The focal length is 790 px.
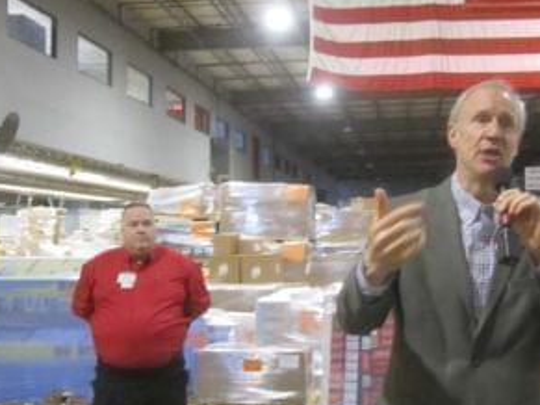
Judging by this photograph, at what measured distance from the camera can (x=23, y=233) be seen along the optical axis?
44.4ft

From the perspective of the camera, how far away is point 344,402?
6712 mm

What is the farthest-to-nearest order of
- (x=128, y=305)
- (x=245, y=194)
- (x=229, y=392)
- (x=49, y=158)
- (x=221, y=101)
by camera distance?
(x=221, y=101)
(x=49, y=158)
(x=245, y=194)
(x=229, y=392)
(x=128, y=305)

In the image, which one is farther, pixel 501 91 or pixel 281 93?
pixel 281 93

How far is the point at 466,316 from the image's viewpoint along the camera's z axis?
6.05 ft

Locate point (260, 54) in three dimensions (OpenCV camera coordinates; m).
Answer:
(-0.23, -4.12, 22.24)

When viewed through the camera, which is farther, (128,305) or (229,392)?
(229,392)

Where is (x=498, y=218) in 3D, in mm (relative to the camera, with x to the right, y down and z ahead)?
(531, 36, 1789)

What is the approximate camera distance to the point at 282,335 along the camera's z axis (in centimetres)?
728

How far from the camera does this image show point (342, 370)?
6.74m

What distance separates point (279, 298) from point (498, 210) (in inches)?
226

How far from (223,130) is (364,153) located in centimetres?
1554

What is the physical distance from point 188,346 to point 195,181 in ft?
54.9

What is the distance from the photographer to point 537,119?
30023 mm

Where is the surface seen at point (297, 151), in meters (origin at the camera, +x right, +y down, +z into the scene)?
(1.45, -2.58, 40.09)

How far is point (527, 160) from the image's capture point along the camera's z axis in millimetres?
43070

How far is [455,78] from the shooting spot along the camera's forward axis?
8.50 meters

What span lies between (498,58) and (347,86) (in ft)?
5.75

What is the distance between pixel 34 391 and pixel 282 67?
1753cm

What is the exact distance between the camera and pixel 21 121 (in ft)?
48.8

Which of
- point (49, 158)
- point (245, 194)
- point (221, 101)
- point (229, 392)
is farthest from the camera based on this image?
point (221, 101)

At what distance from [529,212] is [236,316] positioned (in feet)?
20.5

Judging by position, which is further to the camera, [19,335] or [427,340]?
[19,335]
